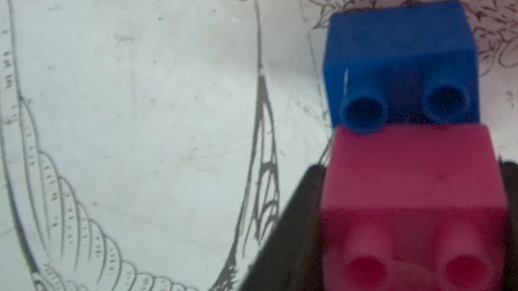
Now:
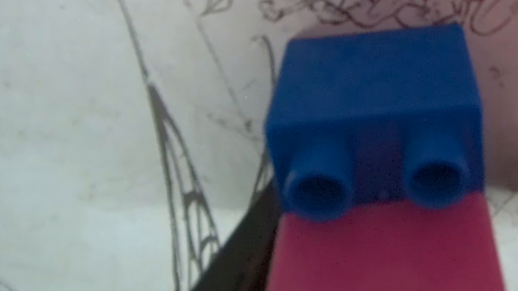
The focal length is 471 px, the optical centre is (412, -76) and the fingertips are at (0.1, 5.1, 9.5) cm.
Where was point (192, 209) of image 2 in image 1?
[265, 176]
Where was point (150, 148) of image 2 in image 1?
[247, 124]
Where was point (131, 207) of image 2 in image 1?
[218, 170]
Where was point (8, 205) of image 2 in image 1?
[123, 157]
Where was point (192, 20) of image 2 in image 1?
[304, 31]
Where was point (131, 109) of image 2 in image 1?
[241, 92]
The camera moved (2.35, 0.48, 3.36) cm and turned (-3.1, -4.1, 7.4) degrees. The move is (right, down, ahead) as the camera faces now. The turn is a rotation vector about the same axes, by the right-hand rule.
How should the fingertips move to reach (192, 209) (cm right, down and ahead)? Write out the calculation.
Same point in image 1: (265, 176)
Lens distortion: small
Corrected for the turn = (265, 176) rotated by (3.1, 4.1, -7.4) degrees = (335, 154)
Shift in x = 335 − 192 = 143 px
Pixels from centre = 335 − 412 = -77 px
Depth = (focal length × move right − pixels from centre × move ahead) / shift = (471 × 2.35 − (-77) × 3.36) / 143 = (1106.85 − (-258.72)) / 143 = 1365.57 / 143 = 9.5 cm
Right of the camera ≈ -4.5 cm
Down from the camera ≈ 5.4 cm
From the fingertips = (right, down, depth) − fingertips = (-4.5, 5.4, 9.5) − (0.1, 5.1, 9.5) = (-4.6, 0.3, 0.0) cm
Between the fingers? maybe
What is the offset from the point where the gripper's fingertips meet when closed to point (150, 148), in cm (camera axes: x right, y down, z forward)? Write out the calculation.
Same point in image 1: (247, 124)
Lens distortion: small
Corrected for the turn = (247, 124) rotated by (3.1, 4.1, -7.4) degrees = (311, 107)
Shift in x = 311 − 150 = 161 px
Pixels from centre = 311 − 412 = -101 px
Depth = (focal length × move right − pixels from centre × move ahead) / shift = (471 × 2.35 − (-101) × 3.36) / 161 = (1106.85 − (-339.36)) / 161 = 1446.21 / 161 = 9.0 cm
Right of the camera ≈ -5.0 cm
Down from the camera ≈ 4.0 cm
From the fingertips = (right, down, depth) − fingertips = (-5.0, 4.0, 9.0) − (0.1, 5.1, 9.5) = (-5.1, -1.1, -0.5) cm
Between the fingers? no
